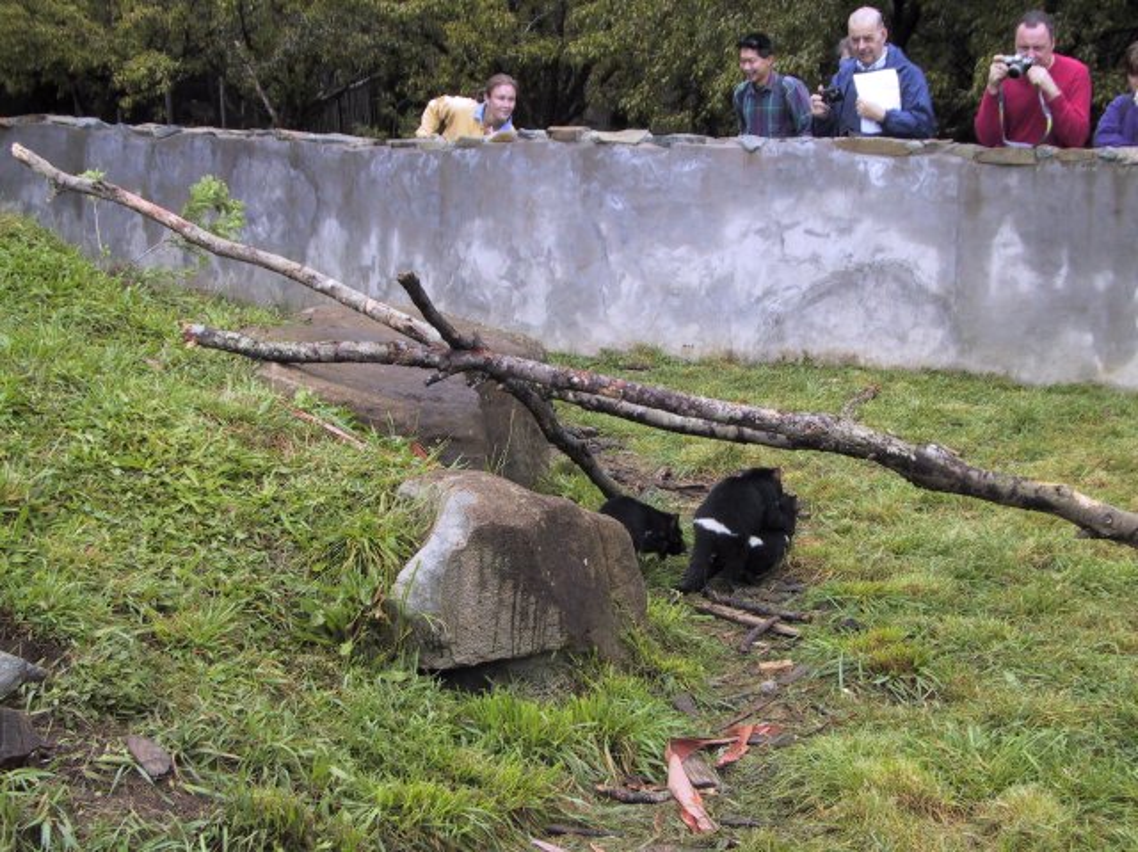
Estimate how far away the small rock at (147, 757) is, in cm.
375.6
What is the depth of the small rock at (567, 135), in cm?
1073.0
